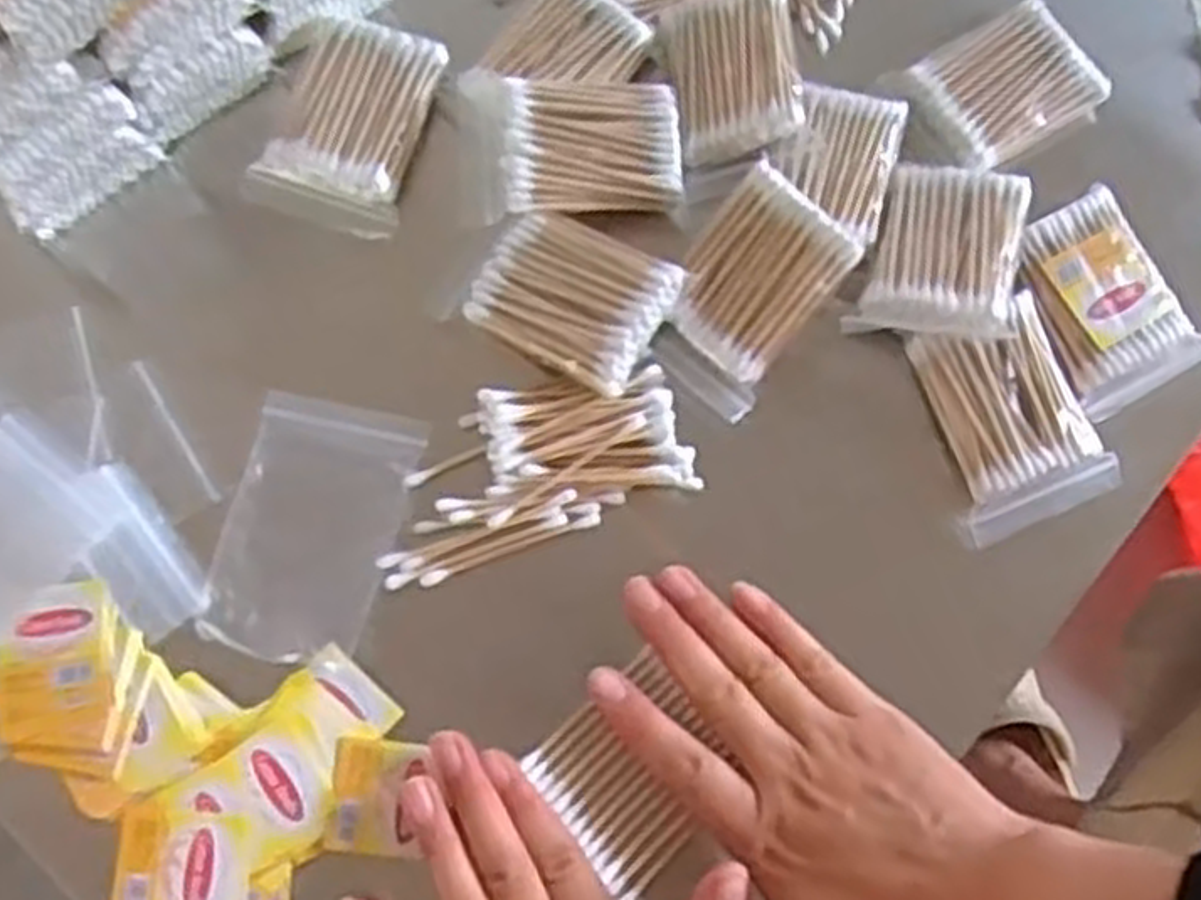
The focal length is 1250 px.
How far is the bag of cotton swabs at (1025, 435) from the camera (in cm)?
49.9
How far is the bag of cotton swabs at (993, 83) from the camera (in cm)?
55.2
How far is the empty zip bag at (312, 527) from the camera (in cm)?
48.2
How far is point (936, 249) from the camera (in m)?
0.496
